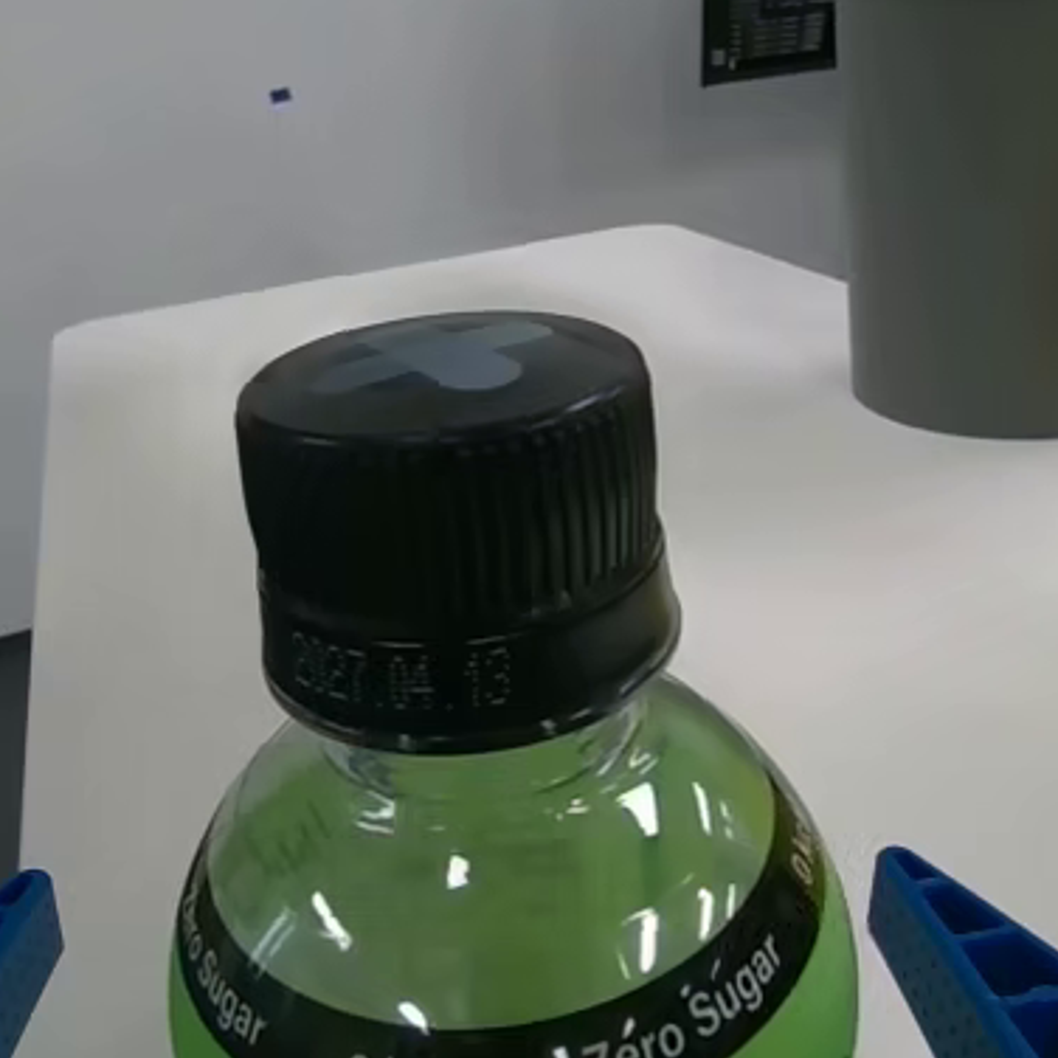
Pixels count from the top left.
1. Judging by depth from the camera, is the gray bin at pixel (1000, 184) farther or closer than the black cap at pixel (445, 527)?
Farther.
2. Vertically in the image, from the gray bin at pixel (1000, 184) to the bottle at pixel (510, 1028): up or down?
Down.
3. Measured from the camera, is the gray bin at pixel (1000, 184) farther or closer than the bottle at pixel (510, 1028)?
Farther.
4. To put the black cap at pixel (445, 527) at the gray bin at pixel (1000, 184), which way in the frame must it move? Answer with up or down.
Up.
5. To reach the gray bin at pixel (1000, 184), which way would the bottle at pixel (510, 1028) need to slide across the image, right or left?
Right.
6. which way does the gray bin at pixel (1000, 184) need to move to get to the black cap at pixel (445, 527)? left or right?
Left.
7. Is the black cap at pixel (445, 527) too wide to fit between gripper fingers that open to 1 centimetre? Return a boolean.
True
